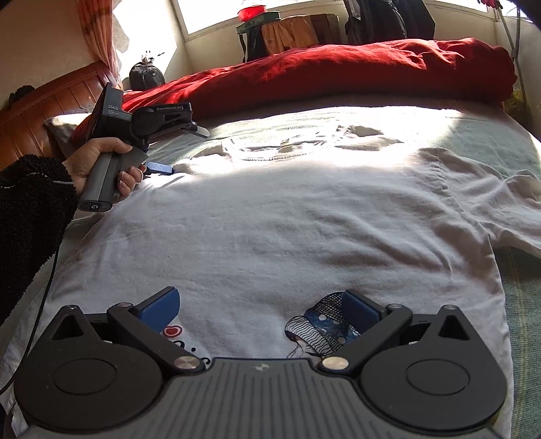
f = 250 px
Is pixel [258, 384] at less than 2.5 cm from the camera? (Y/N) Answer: N
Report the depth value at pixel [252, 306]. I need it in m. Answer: 0.159 m
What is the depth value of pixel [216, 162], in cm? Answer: 36.7 cm
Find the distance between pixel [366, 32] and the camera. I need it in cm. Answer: 112.5 cm
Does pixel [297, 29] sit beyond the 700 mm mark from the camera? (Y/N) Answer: Y
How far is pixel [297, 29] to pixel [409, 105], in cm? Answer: 134.7 cm
